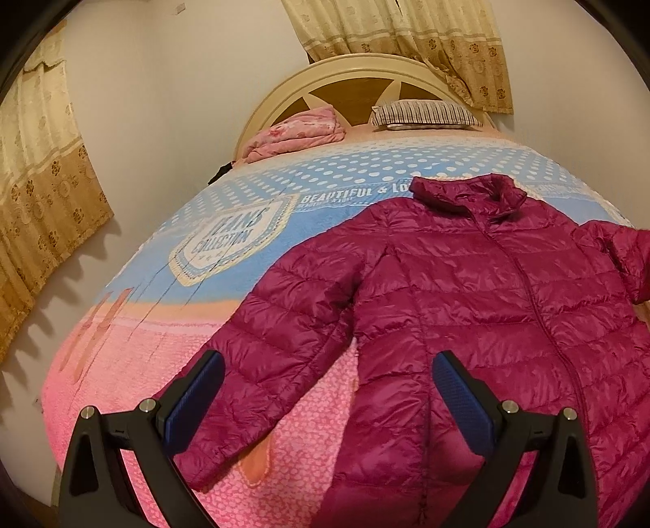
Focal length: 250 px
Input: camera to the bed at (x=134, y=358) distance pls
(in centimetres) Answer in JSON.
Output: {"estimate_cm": 29.2}
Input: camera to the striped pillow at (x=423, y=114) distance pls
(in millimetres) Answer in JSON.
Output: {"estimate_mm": 1087}
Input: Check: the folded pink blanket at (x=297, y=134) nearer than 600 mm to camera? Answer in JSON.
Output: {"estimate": false}
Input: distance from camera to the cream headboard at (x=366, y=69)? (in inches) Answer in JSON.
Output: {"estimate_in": 46.3}
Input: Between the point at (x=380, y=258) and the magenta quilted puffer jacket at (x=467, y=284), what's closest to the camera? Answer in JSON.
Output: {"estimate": "magenta quilted puffer jacket at (x=467, y=284)"}
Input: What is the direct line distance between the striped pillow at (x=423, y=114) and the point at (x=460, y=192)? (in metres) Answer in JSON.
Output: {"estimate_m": 1.035}
